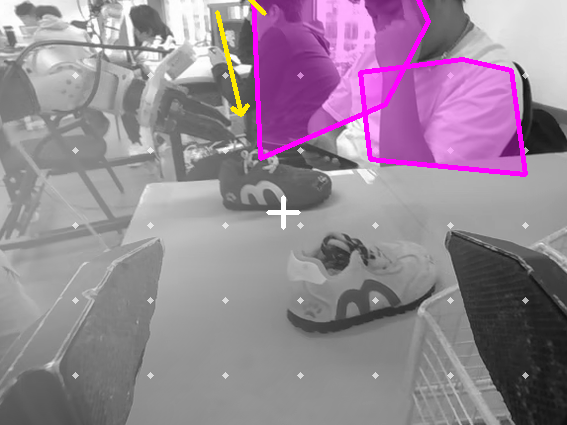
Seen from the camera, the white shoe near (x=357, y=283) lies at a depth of 319 mm.
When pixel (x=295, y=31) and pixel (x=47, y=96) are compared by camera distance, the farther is pixel (x=295, y=31).
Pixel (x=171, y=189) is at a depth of 614 mm.
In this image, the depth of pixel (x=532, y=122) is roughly 717 mm.
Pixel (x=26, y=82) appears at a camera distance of 398 mm.
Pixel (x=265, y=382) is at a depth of 295 mm.
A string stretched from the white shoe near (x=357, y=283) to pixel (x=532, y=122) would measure 608 mm.
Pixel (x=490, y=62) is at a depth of 736 mm.
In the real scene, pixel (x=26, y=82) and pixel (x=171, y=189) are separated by 257 mm, point to point.
